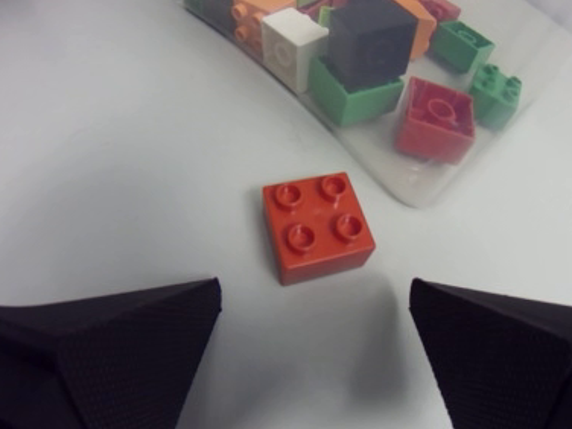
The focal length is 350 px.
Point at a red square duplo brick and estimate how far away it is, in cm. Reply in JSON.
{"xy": [320, 227], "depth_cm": 11.4}
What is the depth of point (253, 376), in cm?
10.3
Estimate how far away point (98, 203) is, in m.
0.127
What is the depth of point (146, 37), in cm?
19.0
